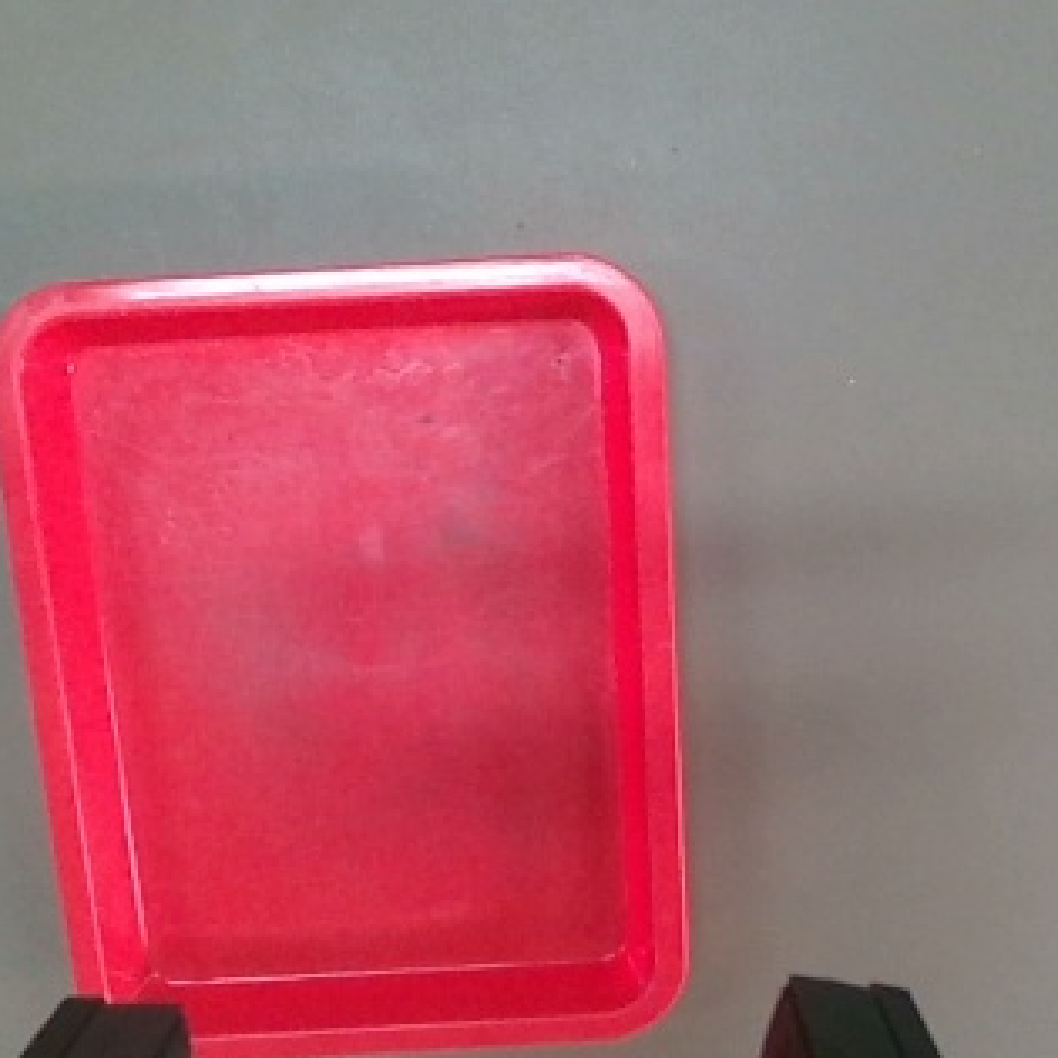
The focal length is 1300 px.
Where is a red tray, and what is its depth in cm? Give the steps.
Position in the image: (340, 518)
Endpoints: (321, 274), (364, 1048)
Apparent span = √((364 − 321)² + (1048 − 274)²) = 775 px
True span ≈ 32.9 cm
Distance from the camera = focal length × true span ÷ apparent span = 1300 × 32.9 ÷ 775 = 55.2 cm
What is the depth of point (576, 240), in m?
0.527
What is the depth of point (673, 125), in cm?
51.8
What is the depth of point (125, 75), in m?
0.510
